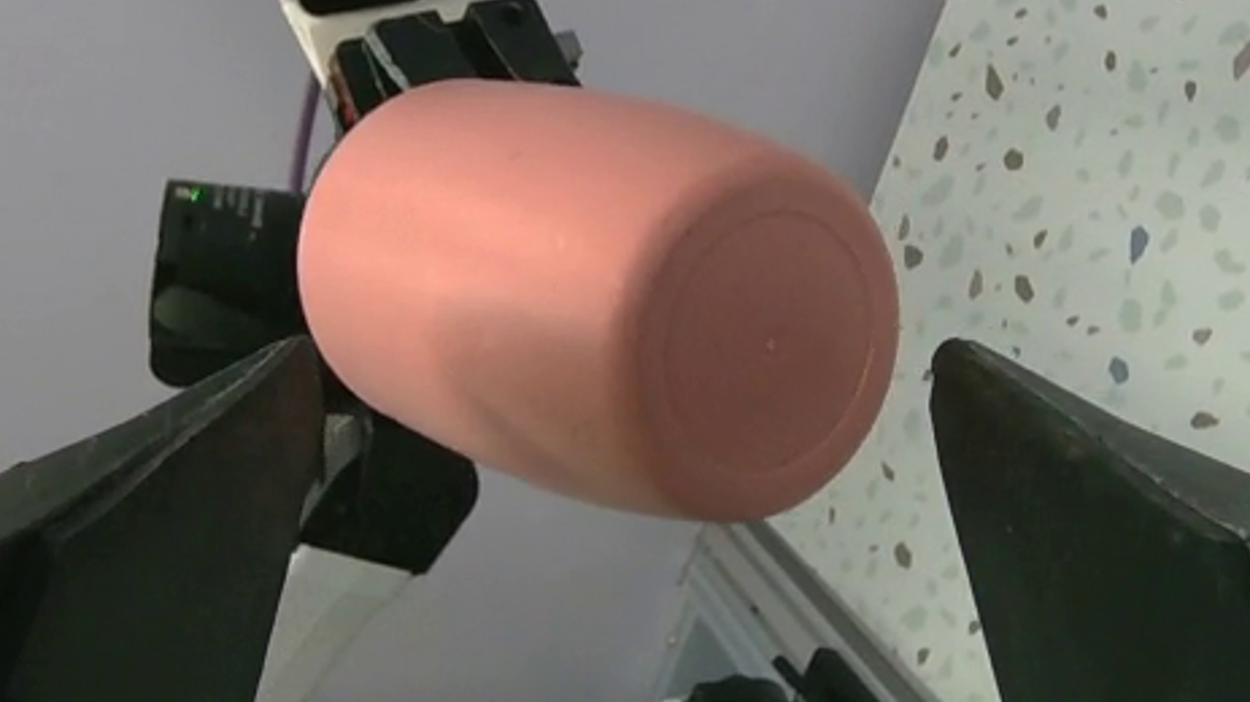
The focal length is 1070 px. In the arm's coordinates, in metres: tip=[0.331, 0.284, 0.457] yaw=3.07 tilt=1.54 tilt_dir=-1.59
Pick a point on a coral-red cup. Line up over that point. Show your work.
Coral-red cup: at (616, 298)
Going straight down, the gripper lands at: (624, 362)
Offset right in the picture ≈ 0.014 m
Offset up in the picture ≈ 0.001 m
Picture right, in the arm's axes = (cos(yaw), sin(yaw)) = (cos(3.07), sin(3.07)) = (-0.997, 0.072)
Picture up, in the arm's axes = (-sin(yaw), cos(yaw)) = (-0.072, -0.997)
Move = offset right × picture right + offset up × picture up = 0.014 × (-0.997, 0.072) + 0.001 × (-0.072, -0.997) = (-0.014, 0.000) m
Target = tip + move = (0.331, 0.284) + (-0.014, 0.000) = (0.317, 0.284) m
Length of the move = √((-0.014)² + 0.000²) = 0.014 m
Lined up to begin with (within 0.02 m)? 0.014 < 0.02, so yes
